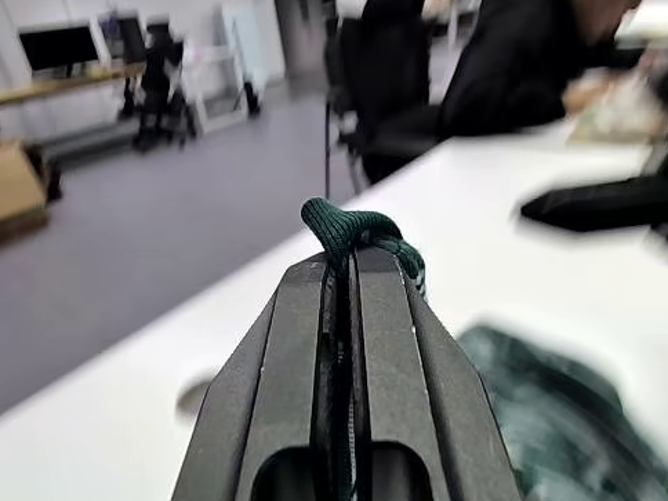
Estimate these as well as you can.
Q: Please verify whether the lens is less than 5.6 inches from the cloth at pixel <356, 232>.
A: yes
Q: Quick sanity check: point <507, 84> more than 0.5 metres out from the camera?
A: yes
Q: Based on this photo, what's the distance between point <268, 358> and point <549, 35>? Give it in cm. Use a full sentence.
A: A straight line from point <268, 358> to point <549, 35> would be 108.8 centimetres long.
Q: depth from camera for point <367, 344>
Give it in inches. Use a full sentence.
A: In camera coordinates, point <367, 344> has a depth of 2.6 inches.
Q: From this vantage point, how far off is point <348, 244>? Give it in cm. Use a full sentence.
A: The range from the camera to point <348, 244> is 9.3 centimetres.
